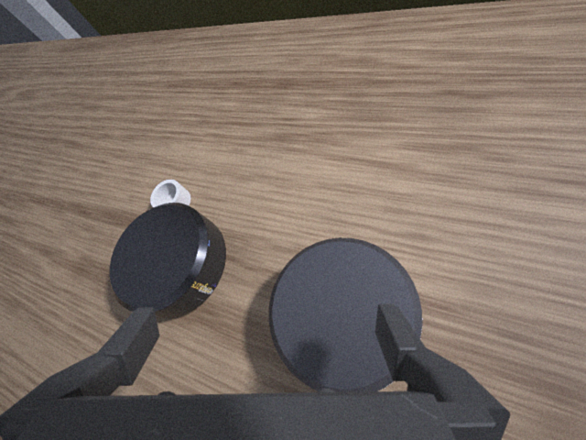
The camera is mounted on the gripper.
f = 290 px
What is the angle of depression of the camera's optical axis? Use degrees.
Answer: 60
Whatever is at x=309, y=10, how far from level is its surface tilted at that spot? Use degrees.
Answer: 90
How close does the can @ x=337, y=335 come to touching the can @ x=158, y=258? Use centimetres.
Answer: 5.5
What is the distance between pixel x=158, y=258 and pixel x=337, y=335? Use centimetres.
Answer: 13.6
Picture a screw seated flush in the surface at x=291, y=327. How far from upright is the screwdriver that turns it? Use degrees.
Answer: 0
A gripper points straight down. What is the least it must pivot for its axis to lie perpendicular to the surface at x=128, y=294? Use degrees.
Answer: 0
